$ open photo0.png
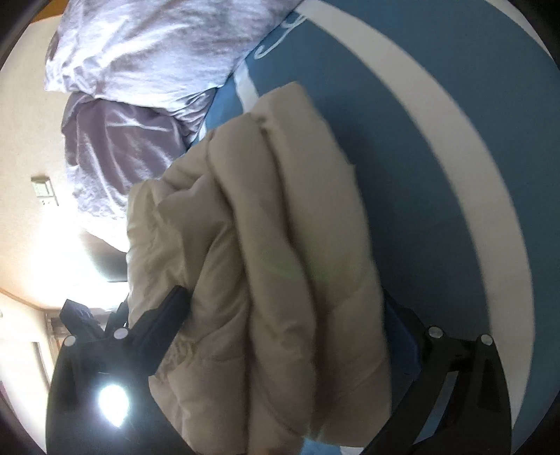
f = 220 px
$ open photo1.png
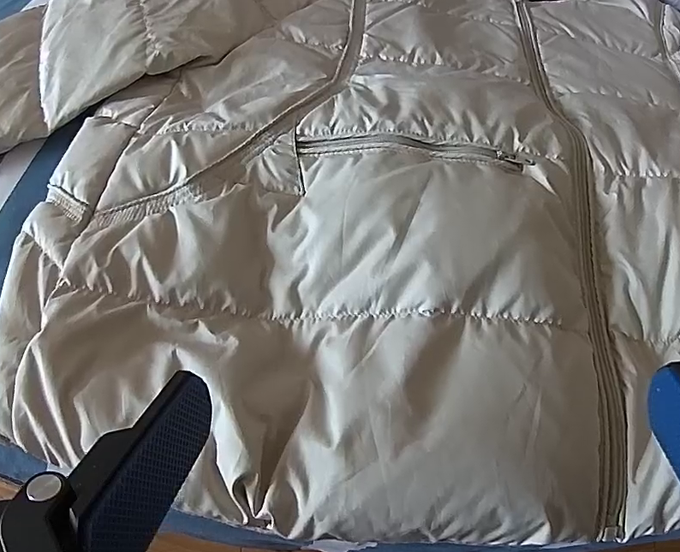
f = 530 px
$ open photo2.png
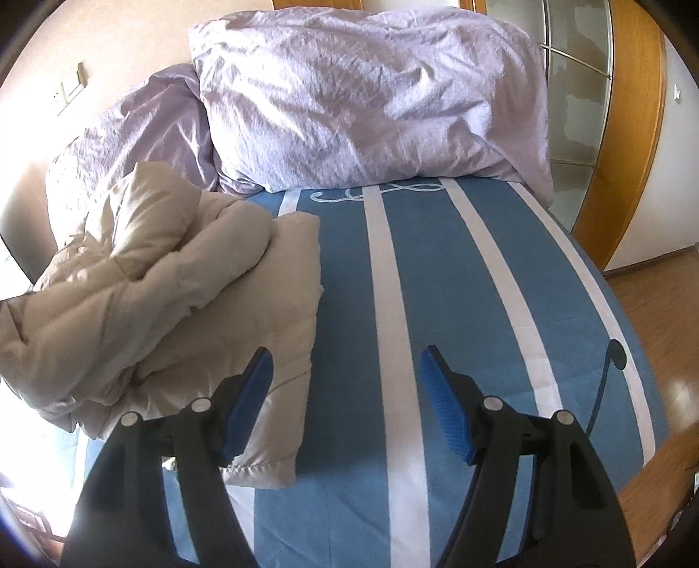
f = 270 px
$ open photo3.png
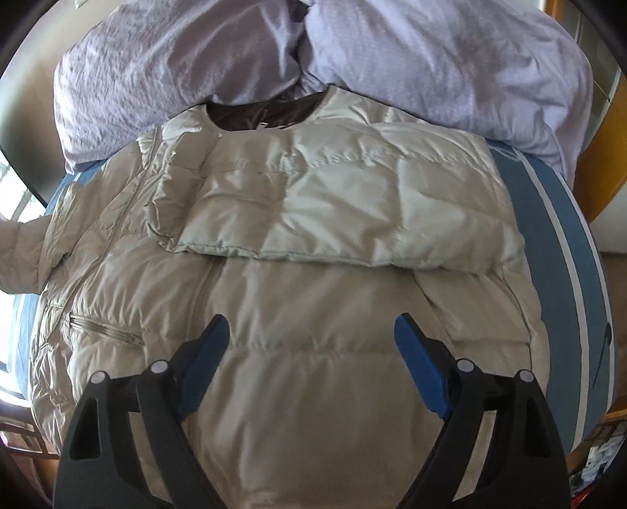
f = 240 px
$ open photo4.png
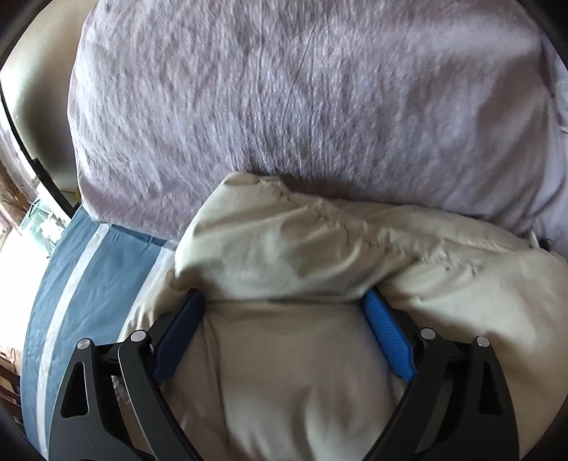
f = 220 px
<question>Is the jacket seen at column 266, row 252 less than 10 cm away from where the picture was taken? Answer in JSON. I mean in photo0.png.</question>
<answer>{"answer": true}</answer>
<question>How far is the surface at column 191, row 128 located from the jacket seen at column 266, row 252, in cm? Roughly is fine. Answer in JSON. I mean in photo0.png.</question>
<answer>{"answer_cm": 35}</answer>
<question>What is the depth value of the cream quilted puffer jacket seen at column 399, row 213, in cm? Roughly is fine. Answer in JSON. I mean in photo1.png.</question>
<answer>{"answer_cm": 23}</answer>
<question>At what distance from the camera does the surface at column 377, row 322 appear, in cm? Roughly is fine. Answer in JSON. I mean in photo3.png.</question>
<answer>{"answer_cm": 13}</answer>
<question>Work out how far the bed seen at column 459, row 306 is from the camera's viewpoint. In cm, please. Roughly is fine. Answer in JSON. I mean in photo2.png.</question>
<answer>{"answer_cm": 24}</answer>
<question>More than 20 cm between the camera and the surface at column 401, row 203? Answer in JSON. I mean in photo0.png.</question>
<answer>{"answer": false}</answer>
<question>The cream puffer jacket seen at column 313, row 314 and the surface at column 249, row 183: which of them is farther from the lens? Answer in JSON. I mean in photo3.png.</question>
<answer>{"answer": "surface at column 249, row 183"}</answer>
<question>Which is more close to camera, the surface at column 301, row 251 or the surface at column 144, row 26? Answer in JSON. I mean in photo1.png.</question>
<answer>{"answer": "surface at column 301, row 251"}</answer>
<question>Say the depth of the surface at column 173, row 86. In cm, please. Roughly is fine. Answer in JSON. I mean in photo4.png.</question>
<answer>{"answer_cm": 10}</answer>
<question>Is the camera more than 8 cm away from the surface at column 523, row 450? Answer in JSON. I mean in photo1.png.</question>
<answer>{"answer": true}</answer>
